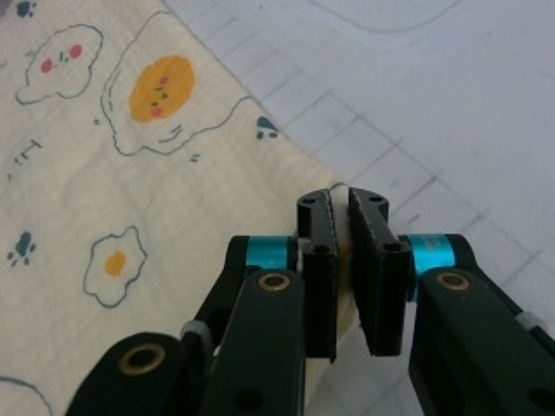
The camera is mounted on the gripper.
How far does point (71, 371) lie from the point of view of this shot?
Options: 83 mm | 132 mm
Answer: 132 mm
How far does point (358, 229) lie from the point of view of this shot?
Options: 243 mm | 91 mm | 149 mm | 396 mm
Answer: 91 mm
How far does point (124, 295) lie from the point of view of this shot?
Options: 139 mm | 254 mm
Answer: 139 mm
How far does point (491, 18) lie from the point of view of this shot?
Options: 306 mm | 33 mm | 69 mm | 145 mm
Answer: 145 mm
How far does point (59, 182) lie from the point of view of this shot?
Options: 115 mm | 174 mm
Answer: 174 mm
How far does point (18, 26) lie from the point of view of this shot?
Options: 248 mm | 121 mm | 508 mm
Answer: 248 mm
